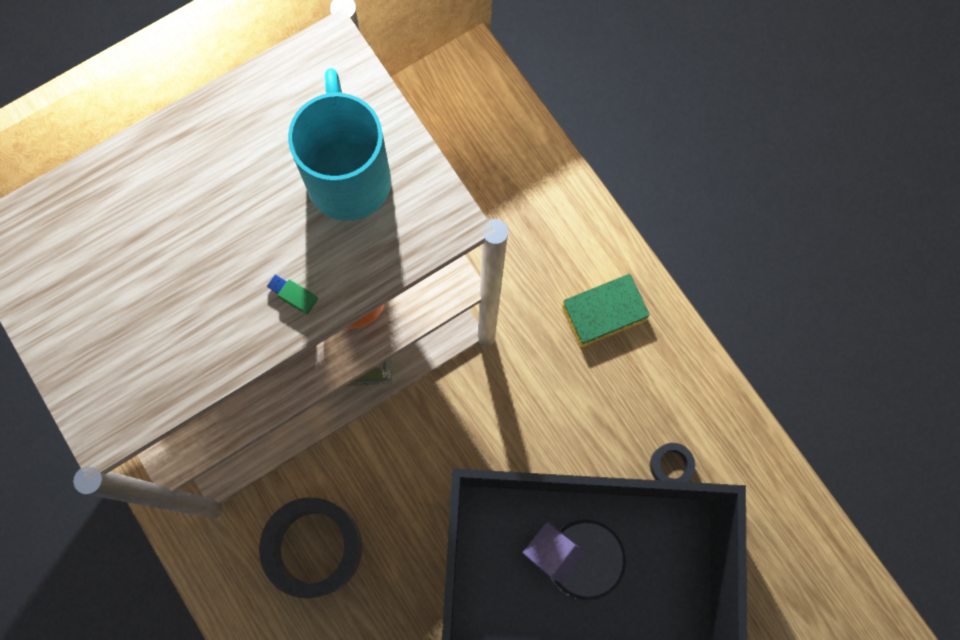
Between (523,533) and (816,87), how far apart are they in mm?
1369

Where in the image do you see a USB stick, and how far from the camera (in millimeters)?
[293, 294], 779 millimeters

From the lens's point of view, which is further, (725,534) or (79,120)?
(725,534)

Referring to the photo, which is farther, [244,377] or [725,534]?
[725,534]

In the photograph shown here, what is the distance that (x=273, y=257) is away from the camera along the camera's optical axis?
79.5 centimetres

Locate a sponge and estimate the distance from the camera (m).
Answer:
[605,310], 1.159 m

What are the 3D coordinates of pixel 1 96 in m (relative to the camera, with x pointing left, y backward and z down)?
(0.983, -2.053, -0.459)

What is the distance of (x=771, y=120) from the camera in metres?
2.062

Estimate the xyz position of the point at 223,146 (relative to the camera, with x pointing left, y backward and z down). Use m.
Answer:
(0.210, -0.818, -0.142)

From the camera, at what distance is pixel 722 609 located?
41.41 inches

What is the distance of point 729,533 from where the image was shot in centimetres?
104.1

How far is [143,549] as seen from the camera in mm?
1839

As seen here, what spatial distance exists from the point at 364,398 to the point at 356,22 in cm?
44.5

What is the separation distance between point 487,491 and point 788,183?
1188 millimetres

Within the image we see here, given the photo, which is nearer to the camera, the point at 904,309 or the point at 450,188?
the point at 450,188

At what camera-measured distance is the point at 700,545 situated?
1.119 meters

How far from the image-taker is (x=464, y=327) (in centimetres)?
116.5

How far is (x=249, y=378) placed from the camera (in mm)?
772

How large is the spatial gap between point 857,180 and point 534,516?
1256 millimetres
